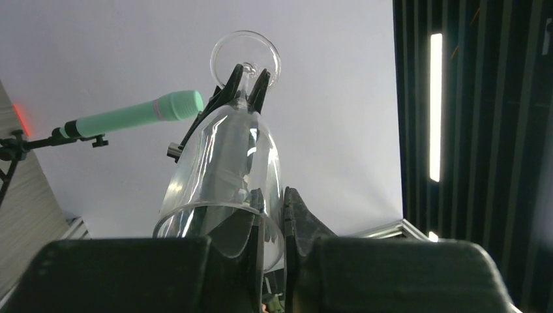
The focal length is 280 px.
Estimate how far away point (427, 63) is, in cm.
213.7
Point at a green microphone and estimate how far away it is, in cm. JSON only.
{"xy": [179, 104], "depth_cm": 42.7}
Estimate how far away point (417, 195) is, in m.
2.643
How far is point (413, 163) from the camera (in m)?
2.592
